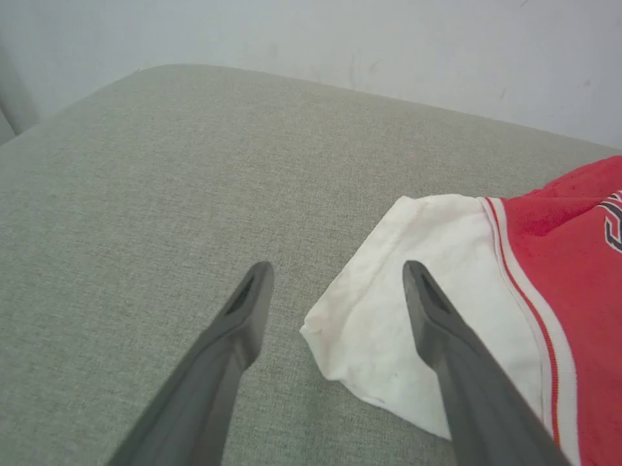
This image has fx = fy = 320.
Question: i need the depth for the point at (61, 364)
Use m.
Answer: 0.164 m.

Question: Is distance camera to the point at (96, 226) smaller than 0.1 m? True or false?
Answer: False.

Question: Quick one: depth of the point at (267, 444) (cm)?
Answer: 14.1 cm.

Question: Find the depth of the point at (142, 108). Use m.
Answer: 0.345 m.

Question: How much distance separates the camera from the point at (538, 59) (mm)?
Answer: 485 mm.

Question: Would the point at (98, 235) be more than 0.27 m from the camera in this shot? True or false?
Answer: False.

